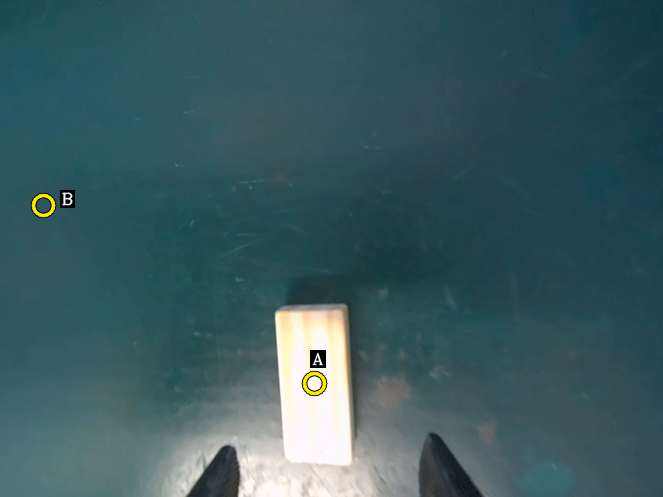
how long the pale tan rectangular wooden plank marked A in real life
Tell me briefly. I'd put the pale tan rectangular wooden plank marked A at 2.4 inches.
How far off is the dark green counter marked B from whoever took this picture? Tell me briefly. 6.8 inches, roughly.
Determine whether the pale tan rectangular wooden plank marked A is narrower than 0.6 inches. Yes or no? No.
